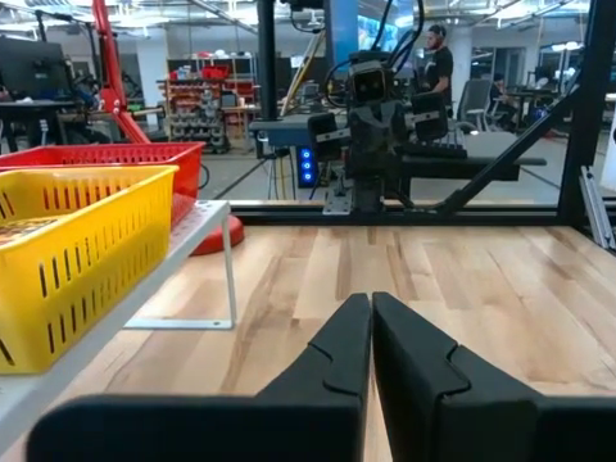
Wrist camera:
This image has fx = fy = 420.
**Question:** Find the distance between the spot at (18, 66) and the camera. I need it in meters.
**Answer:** 3.448 meters

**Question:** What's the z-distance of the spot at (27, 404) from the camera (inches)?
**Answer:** 6.1 inches

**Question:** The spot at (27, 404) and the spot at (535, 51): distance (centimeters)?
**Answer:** 468.3 centimeters

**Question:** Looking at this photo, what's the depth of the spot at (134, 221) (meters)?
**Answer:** 0.220 meters

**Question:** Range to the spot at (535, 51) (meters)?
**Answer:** 3.837 meters

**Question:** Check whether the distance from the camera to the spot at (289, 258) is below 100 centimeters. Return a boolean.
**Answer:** true

